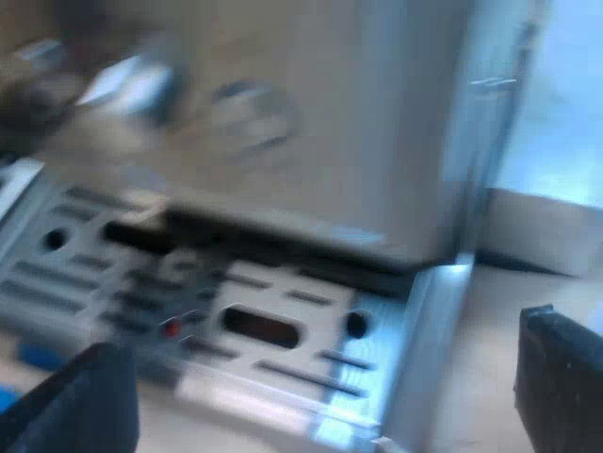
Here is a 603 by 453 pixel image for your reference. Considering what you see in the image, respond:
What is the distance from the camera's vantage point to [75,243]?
403 mm

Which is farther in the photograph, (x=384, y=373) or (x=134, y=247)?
(x=134, y=247)

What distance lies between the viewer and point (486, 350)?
38.6 centimetres

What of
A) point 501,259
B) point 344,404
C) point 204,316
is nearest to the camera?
point 344,404

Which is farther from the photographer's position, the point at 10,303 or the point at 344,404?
the point at 10,303

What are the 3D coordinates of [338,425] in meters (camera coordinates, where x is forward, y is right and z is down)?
(0.314, 0.015, 0.102)

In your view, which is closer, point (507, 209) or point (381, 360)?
point (381, 360)

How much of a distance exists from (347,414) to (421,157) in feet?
0.483

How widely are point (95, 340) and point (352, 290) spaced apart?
163mm

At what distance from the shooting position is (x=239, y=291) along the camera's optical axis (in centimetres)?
36.6

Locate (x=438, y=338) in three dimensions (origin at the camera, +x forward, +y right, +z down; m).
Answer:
(0.342, 0.076, 0.060)

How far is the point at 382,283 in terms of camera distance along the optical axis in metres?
0.360

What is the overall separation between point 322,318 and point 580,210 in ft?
0.551

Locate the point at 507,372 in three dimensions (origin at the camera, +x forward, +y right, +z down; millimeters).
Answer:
(376, 128, 88)

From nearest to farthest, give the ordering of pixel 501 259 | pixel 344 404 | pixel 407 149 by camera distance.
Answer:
pixel 407 149, pixel 344 404, pixel 501 259

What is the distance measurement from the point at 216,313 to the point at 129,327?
0.181 ft

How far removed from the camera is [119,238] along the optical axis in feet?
1.316

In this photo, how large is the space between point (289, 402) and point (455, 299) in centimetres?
12.0

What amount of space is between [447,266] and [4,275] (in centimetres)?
29.6

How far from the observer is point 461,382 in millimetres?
376

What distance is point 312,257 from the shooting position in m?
0.374

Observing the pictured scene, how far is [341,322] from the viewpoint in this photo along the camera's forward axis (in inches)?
13.58

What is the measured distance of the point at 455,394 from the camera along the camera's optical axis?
0.372 meters
